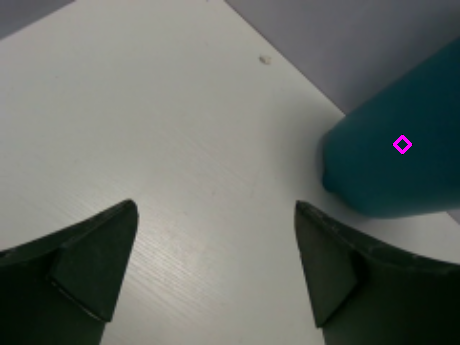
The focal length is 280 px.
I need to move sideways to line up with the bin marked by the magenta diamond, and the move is twenty-four centimetres to the right.
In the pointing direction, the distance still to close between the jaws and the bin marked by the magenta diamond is eighteen centimetres.
